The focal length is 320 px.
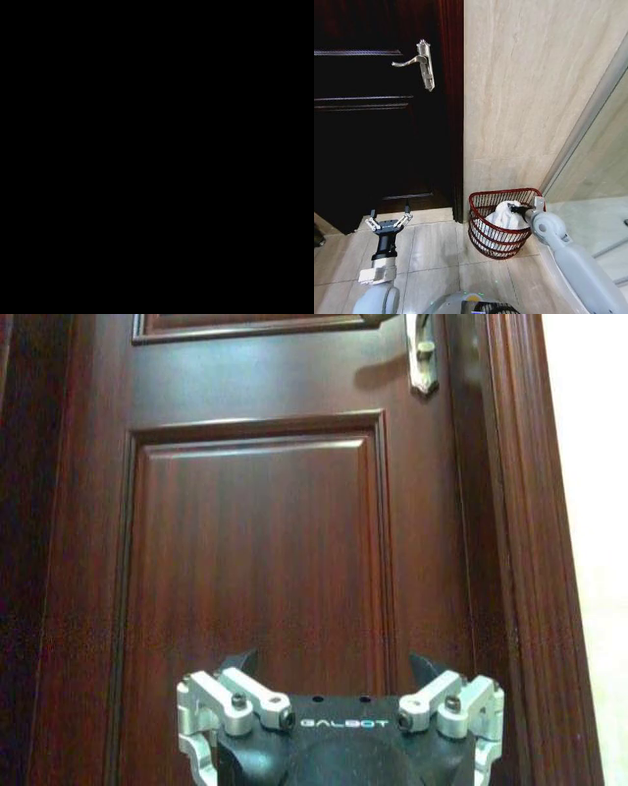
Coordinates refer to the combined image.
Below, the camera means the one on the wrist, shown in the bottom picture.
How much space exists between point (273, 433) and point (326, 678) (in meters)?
0.313

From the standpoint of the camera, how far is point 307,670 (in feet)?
1.590

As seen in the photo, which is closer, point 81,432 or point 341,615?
point 341,615

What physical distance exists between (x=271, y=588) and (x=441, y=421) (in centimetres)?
34.5

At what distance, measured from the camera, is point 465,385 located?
0.483 m

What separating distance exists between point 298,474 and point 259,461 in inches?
2.72

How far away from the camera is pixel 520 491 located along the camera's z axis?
0.395m

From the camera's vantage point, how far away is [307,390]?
0.543 metres

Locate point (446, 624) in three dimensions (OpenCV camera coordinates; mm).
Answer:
(193, 80, 479)

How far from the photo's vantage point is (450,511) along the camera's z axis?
19.78 inches

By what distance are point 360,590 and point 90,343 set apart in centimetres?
58.7

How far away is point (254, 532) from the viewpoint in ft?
1.695

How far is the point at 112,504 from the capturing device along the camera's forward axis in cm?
52.7

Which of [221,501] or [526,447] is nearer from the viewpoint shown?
[526,447]

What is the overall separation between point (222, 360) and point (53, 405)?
0.948 ft

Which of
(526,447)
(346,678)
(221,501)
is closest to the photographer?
(526,447)

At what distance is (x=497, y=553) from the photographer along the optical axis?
0.405 meters

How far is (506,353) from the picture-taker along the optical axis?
16.66 inches

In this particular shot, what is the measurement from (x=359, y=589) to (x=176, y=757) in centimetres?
33.4

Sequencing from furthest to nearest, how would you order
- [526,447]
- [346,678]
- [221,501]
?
1. [221,501]
2. [346,678]
3. [526,447]

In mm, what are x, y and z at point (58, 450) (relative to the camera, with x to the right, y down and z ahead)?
(-444, -132, 538)

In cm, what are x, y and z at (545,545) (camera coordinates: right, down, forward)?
(27.3, -0.7, 37.8)

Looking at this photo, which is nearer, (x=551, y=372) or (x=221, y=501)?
(x=551, y=372)
